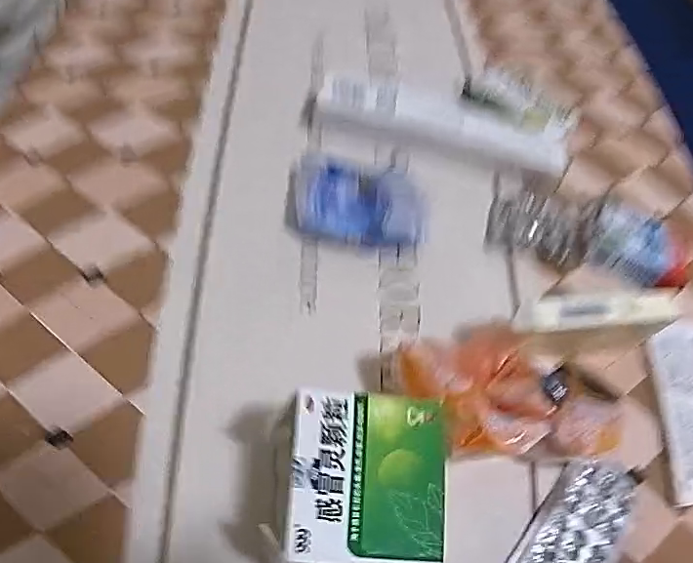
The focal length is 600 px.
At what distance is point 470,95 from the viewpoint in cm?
50.0

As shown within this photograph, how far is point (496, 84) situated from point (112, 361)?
0.387 m

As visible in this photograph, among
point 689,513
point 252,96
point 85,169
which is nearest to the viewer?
point 689,513

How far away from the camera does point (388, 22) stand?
56.7 cm

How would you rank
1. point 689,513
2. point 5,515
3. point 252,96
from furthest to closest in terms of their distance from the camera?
point 252,96, point 689,513, point 5,515

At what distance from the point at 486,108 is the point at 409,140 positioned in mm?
77

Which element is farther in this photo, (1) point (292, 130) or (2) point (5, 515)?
(1) point (292, 130)

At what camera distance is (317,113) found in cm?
45.8

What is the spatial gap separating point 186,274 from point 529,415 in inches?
8.78

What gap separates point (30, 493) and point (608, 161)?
1.700 feet

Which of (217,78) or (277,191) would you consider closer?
(277,191)

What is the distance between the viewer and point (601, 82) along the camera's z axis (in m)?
0.571

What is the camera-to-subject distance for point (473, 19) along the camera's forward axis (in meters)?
0.599

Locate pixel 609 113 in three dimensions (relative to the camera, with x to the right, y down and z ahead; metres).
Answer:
(0.263, -0.177, 0.540)

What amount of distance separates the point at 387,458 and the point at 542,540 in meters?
0.138

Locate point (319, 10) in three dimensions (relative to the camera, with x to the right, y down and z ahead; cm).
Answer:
(-1.9, -28.1, 56.7)

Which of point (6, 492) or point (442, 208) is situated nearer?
point (6, 492)

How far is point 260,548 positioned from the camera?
284mm

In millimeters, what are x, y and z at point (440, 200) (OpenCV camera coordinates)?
(70, -61, 435)

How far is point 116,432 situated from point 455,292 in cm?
23.1

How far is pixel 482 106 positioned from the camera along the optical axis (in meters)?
0.481

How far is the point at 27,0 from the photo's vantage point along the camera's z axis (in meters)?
0.828

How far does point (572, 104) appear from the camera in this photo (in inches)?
21.02
